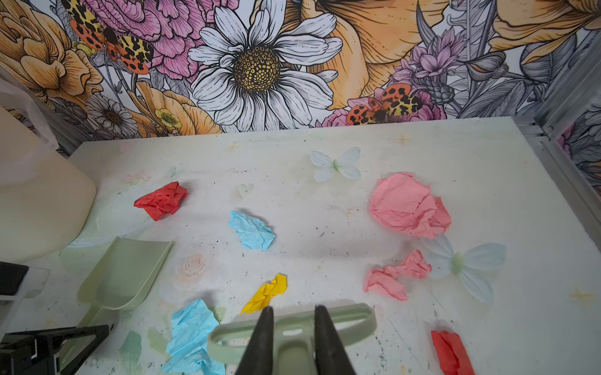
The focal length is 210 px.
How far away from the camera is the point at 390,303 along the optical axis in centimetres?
27.6

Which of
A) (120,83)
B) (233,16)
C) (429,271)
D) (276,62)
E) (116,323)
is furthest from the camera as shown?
(120,83)

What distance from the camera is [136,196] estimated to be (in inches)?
18.61

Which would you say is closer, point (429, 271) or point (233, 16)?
point (429, 271)

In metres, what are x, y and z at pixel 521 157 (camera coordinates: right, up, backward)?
(0.387, 0.067, -0.359)

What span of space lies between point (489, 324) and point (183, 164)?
599mm

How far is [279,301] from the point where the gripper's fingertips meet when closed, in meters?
0.225

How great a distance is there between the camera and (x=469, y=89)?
40.7 centimetres

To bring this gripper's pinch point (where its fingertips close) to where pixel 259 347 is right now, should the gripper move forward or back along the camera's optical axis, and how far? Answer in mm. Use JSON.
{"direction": "back", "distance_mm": 30}

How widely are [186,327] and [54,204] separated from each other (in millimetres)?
361

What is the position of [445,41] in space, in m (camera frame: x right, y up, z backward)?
(0.252, 0.245, -0.351)

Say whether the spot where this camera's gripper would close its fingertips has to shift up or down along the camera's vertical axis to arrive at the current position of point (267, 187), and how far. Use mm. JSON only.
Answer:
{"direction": "up", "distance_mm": 71}

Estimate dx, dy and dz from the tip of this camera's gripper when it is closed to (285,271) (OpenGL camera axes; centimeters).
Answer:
(-1.3, -5.4, -22.8)

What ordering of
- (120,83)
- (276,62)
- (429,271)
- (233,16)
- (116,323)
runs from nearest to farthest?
(429,271), (116,323), (233,16), (276,62), (120,83)

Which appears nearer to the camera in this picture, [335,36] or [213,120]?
[335,36]

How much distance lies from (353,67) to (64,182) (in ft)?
1.993

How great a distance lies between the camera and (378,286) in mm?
278

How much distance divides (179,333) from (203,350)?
4.1cm

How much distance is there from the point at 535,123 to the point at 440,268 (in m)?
0.379

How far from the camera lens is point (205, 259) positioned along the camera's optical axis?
35.7 cm

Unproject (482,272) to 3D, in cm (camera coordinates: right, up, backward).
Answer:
(24.9, -9.2, -27.7)

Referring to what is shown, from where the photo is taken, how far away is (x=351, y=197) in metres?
0.373

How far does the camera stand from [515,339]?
0.775 ft

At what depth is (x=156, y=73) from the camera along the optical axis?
1.508 ft

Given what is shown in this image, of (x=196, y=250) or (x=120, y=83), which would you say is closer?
(x=196, y=250)

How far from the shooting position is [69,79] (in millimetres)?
502

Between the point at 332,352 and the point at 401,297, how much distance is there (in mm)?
246
